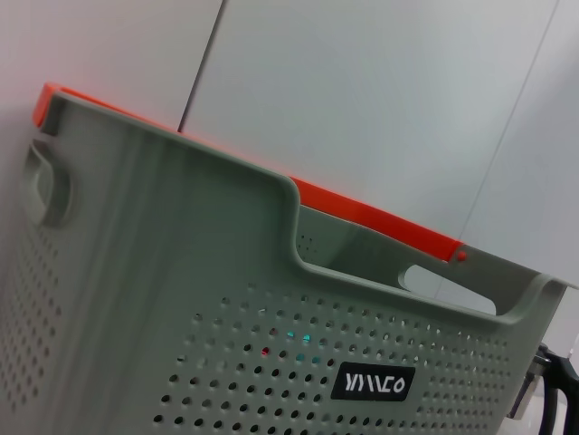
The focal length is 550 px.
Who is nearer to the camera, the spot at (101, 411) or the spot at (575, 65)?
The spot at (101, 411).

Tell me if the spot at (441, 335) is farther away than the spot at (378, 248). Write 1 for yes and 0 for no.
0

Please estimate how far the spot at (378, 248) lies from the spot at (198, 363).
35.0 cm.

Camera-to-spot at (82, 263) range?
25.5 cm.

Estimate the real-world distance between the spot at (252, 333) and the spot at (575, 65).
69.3 cm.

